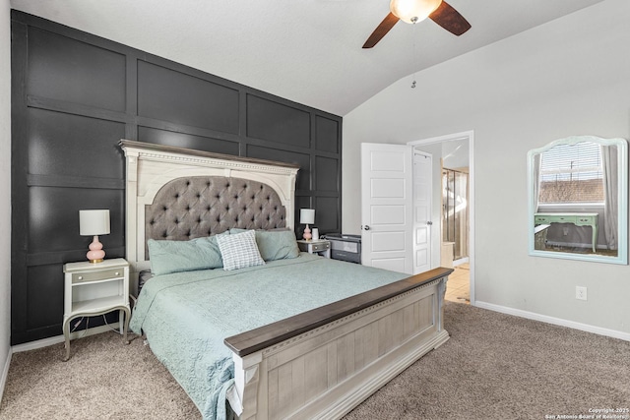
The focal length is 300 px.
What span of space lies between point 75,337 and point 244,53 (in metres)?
3.09

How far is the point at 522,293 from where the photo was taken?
3.19 meters

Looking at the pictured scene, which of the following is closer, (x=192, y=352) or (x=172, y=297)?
(x=192, y=352)

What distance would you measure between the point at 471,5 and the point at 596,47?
1221mm

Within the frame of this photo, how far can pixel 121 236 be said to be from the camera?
2758 mm

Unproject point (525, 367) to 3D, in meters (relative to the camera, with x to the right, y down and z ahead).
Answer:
(1.52, 1.14, 2.13)

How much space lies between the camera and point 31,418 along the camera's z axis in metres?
1.61

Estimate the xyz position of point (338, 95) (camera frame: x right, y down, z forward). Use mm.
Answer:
(335, -1653, 4285)

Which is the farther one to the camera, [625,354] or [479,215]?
[479,215]

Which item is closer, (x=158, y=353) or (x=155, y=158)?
(x=158, y=353)

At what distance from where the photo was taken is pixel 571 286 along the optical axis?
9.53ft

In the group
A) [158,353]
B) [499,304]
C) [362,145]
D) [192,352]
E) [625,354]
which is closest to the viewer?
[192,352]

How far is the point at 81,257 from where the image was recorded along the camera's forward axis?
8.43ft

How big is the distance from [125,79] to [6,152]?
1156 mm

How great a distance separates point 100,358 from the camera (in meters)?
2.24

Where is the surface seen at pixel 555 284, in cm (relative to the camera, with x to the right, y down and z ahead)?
(244, 76, 300)

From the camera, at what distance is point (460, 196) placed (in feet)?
21.0

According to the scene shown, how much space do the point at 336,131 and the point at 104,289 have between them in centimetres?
371

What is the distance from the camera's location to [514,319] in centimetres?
310

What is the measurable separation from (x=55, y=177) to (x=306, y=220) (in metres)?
2.63

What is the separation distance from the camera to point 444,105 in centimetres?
375

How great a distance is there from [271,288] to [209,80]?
8.16 ft

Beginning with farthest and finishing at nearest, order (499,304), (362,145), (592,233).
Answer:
(362,145), (499,304), (592,233)
